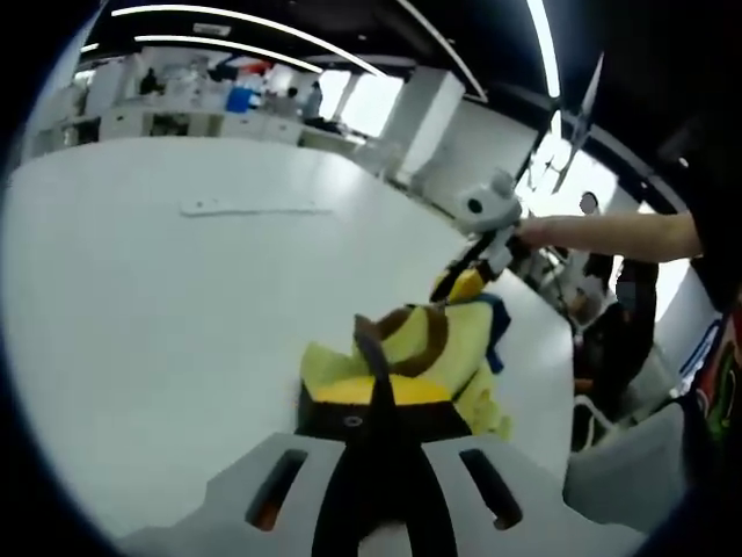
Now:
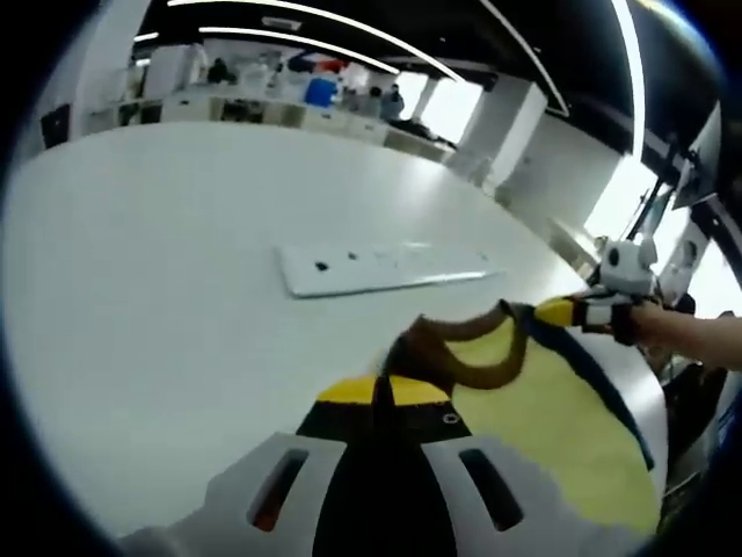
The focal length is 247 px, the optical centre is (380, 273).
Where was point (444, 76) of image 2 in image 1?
[365, 71]
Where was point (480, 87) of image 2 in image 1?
[401, 80]
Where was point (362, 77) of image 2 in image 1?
[285, 78]
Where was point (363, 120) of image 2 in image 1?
[279, 121]
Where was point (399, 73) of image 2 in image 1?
[322, 72]
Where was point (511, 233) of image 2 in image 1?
[372, 196]
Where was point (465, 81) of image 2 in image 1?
[386, 75]
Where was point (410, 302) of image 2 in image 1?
[242, 221]
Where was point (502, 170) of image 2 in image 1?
[418, 158]
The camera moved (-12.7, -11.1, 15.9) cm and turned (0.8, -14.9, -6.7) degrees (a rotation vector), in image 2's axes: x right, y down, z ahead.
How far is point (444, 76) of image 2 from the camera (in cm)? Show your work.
Same point in image 1: (365, 71)
Lens distortion: too large to triangulate
Estimated depth ≈ 405.6 cm
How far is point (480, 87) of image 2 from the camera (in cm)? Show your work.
Same point in image 1: (401, 80)
Lens distortion: too large to triangulate
Estimated depth ≈ 353.9 cm
